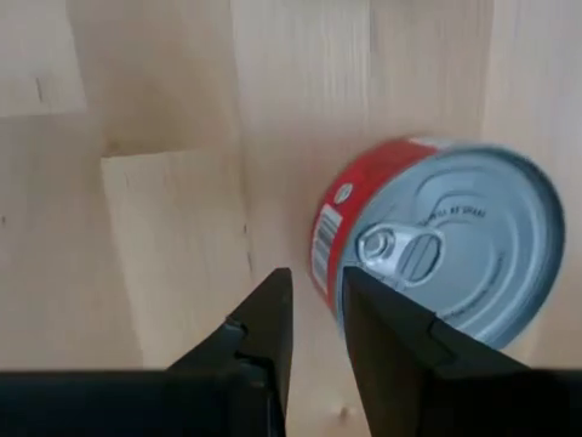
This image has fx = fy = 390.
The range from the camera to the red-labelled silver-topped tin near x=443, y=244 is one hundred thirty-three millimetres.
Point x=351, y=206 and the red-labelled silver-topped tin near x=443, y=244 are thirty-five millimetres apart.
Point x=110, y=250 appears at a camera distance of one hundred thirty-three millimetres.
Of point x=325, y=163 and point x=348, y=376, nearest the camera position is point x=325, y=163.
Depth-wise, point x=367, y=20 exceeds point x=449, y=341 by sixty-seven millimetres.
